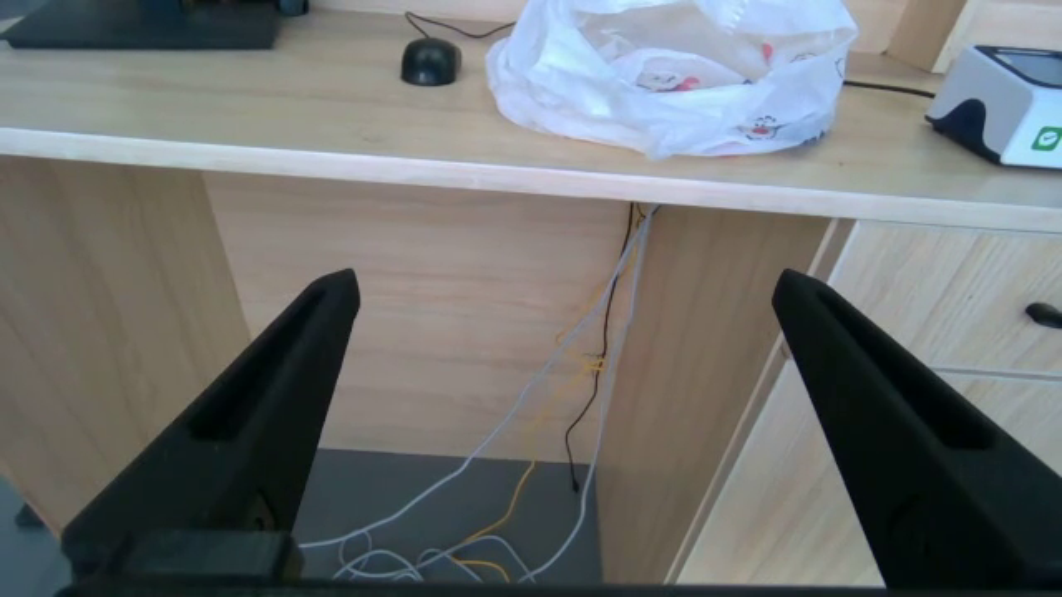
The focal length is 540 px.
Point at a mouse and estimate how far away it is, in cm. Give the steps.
Position in the image: (430, 63)
Endpoints: (402, 62), (460, 62)
Apparent size = 460 - 402 = 58 px
Actual size ≈ 5.4 cm
Depth = focal length · actual size / apparent size = 540 · 5.4 / 58 = 50.3 cm
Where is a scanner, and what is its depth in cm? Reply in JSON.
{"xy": [1004, 100], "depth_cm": 41.3}
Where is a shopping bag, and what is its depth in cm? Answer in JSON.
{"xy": [681, 75], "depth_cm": 50.3}
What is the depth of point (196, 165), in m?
0.37
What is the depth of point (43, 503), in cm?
66.0
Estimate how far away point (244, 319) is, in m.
1.06
